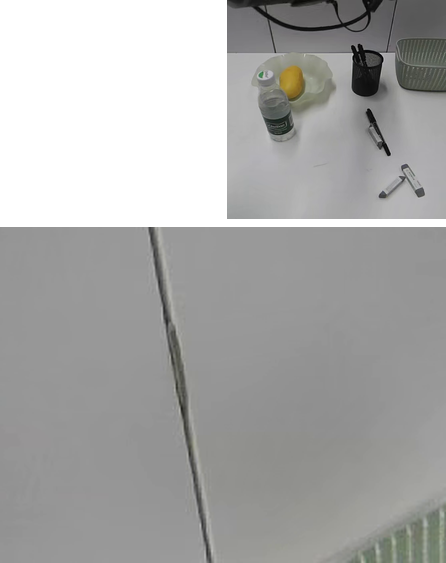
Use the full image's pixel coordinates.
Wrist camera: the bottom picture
Prompt: How far from the camera would you say pixel (379,427) is?
Response: around 493 mm

Prompt: Distance of pixel (208,542) from camera < 200 mm?
Response: no

Prompt: distance from camera to pixel (202,314)?
Response: around 379 mm

Prompt: What's the distance to pixel (208,234) from the camera position?
Response: around 363 mm

Prompt: Find the real distance, not the image one, between pixel (365,378) and pixel (202,314).
Response: around 130 mm

Prompt: Can you tell how far pixel (365,378) is from the camera?
Response: around 465 mm

Prompt: need distance pixel (413,330) to pixel (254,534)
Response: around 154 mm

